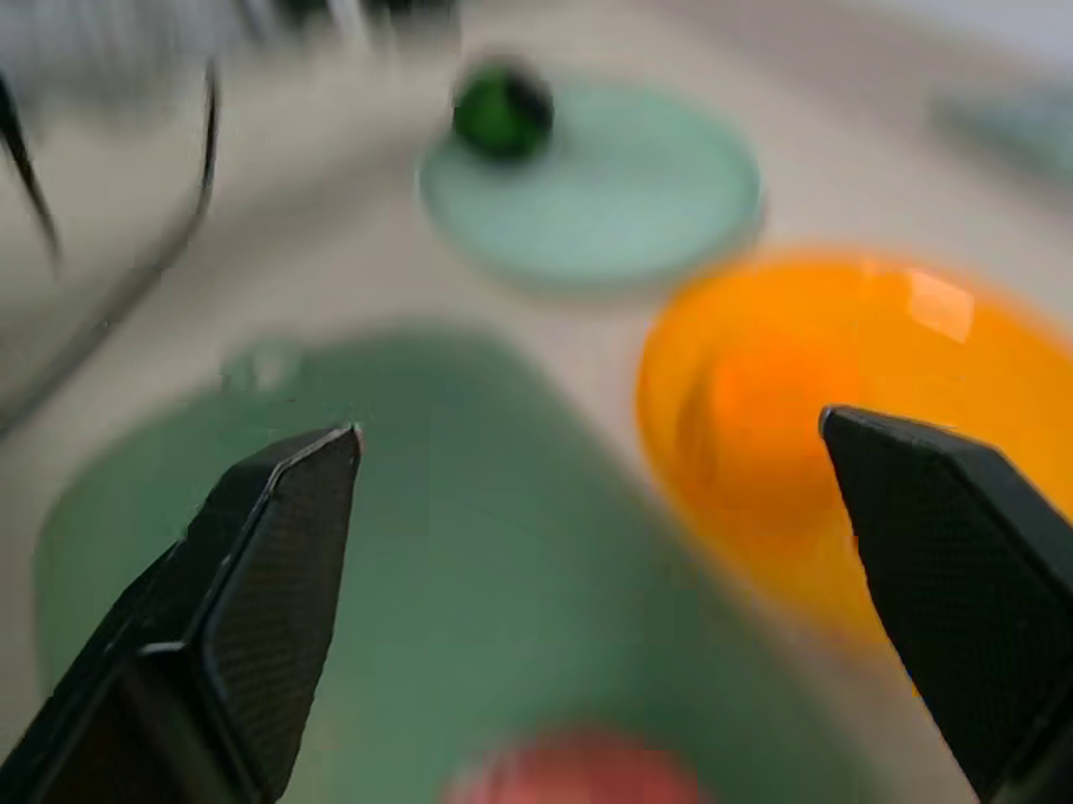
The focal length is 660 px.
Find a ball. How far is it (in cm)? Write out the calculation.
Location: (502, 111)
Endpoints: (502, 61), (502, 163)
Apparent size = 163 - 61 = 102 px
Actual size ≈ 6.2 cm
Depth = focal length * actual size / apparent size = 660 * 6.2 / 102 = 40.1 cm
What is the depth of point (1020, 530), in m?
0.064
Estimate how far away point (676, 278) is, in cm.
34.5
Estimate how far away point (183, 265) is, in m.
0.358
